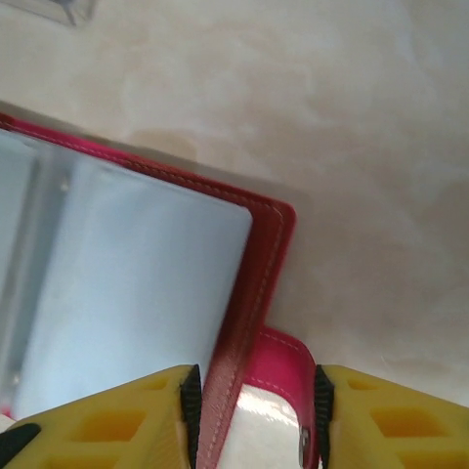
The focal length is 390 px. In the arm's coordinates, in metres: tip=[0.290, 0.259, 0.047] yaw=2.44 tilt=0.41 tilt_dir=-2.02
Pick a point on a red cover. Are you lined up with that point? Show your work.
Red cover: at (274, 215)
Where the gripper would land: (269, 338)
Gap right in the image ~ 0.002 m
Gap up in the image ~ 0.041 m
Image right, in the arm's axes = (cos(yaw), sin(yaw)) = (cos(2.44), sin(2.44)) = (-0.764, 0.645)
Image up, in the arm's axes = (-sin(yaw), cos(yaw)) = (-0.645, -0.764)
Move = gap right * image right + gap up * image up = 0.002 * (-0.764, 0.645) + 0.041 * (-0.645, -0.764) = (-0.028, -0.030) m
New position = tip + move = (0.290, 0.259) + (-0.028, -0.030) = (0.262, 0.229) m
Length of the move = sqrt((-0.028)**2 + (-0.030)**2) = 0.041 m
Lined up (within 0.02 m)? 0.041 >= 0.02, so no
